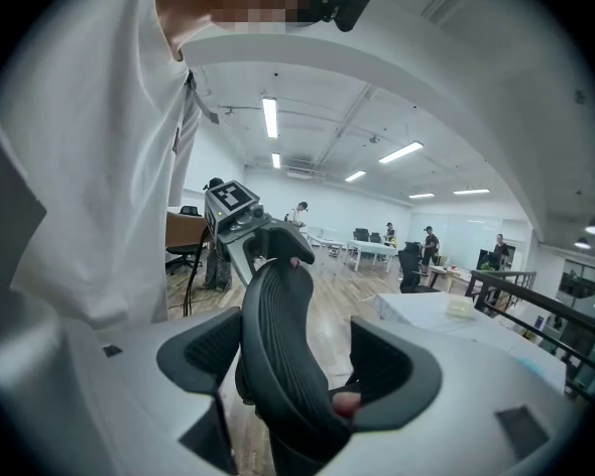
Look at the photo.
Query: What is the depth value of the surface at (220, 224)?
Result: ~0.7 feet.
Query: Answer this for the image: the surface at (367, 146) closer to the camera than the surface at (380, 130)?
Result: Nope.
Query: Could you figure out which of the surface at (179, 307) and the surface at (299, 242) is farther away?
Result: The surface at (179, 307).
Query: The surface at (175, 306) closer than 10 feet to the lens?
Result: Yep.
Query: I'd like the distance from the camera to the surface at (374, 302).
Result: ~3.2 feet.
